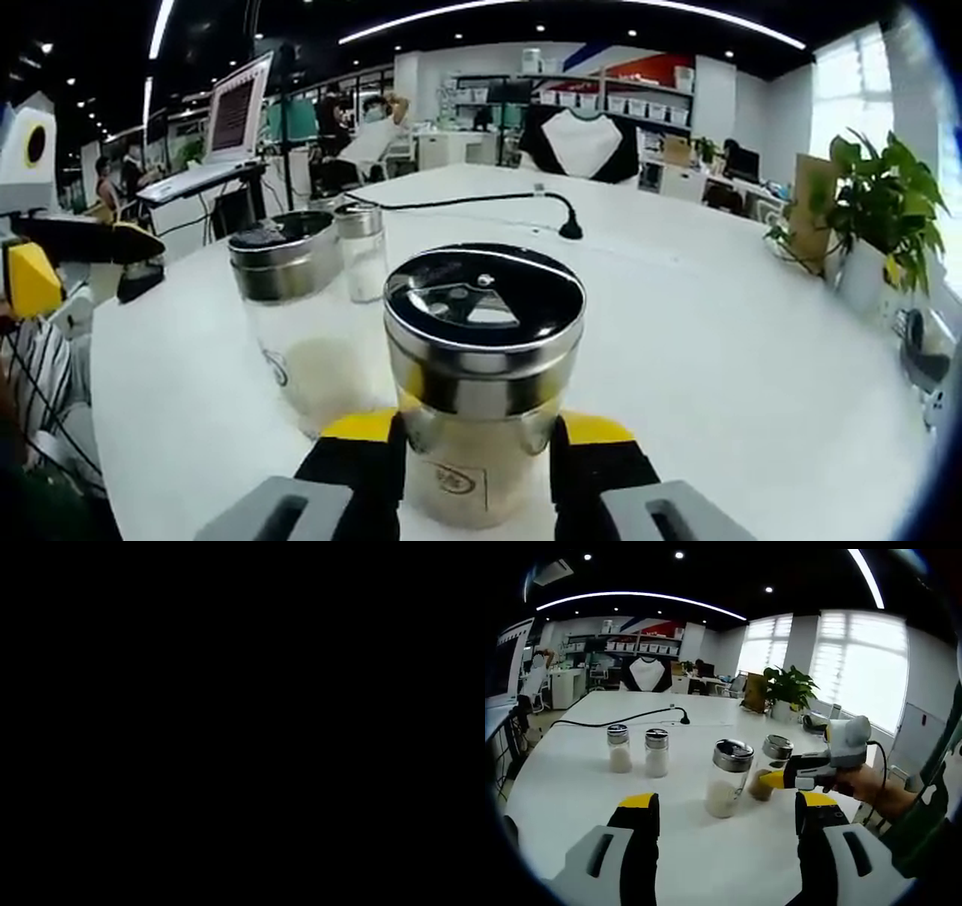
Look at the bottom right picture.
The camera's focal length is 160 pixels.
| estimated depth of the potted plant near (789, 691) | 34.8 inches |
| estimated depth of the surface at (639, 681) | 41.3 inches |
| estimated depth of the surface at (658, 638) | 156.1 inches |
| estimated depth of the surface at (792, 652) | 101.0 inches |
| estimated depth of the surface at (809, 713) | 42.2 inches |
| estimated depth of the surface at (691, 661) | 185.6 inches |
